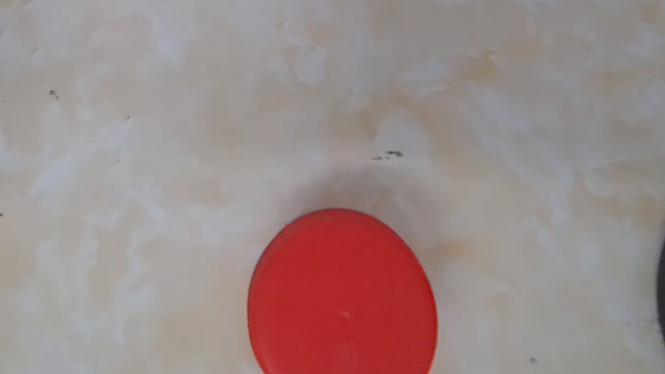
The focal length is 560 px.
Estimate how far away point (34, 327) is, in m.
0.23
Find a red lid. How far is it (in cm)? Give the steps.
Pixel: (343, 299)
Opposite edges: (257, 357), (427, 279)
Span in pixels = sqrt((427 - 257)^2 + (357 - 279)^2) = 187 px
Physical span ≈ 6.5 cm
Distance from the camera = focal length * physical span / span in pixels = 560 * 6.5 / 187 = 19.5 cm
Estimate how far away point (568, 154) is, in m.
0.23
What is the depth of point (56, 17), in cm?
25.9
